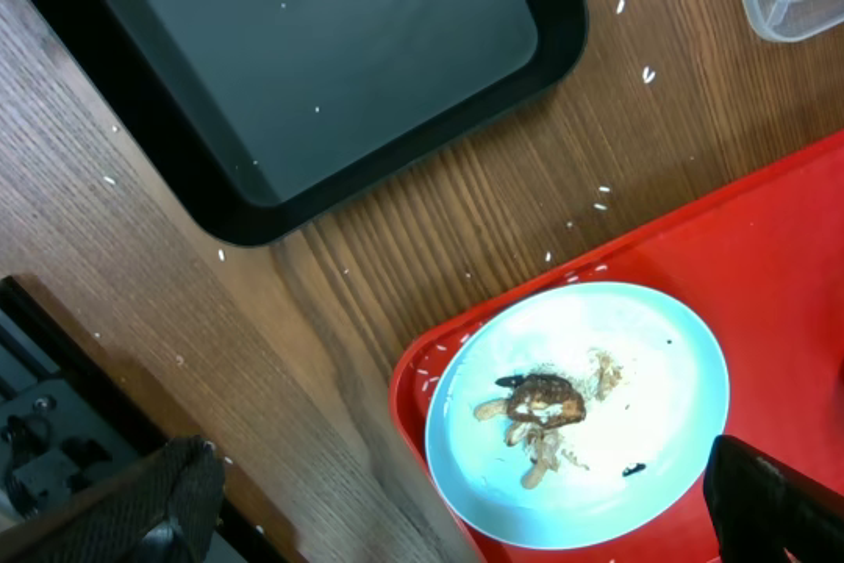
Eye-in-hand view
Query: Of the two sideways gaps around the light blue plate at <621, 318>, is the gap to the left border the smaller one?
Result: No.
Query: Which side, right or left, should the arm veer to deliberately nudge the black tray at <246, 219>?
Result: Left.
